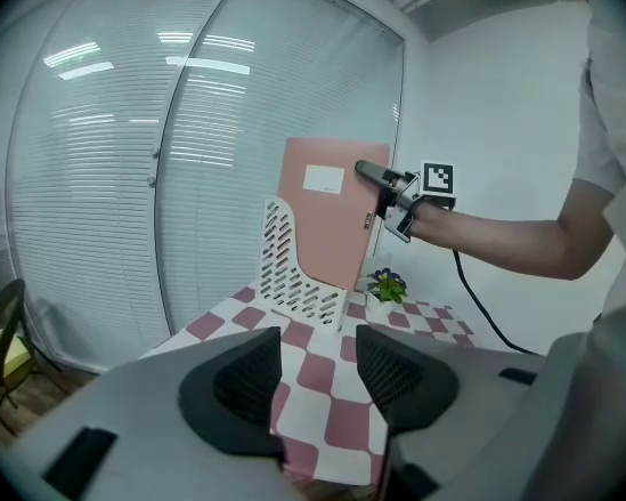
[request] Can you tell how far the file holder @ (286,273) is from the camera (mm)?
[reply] around 435 millimeters
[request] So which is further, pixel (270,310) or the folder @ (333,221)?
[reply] pixel (270,310)
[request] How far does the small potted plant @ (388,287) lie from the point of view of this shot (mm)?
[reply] around 453 millimeters
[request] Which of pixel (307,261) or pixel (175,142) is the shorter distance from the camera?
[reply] pixel (307,261)
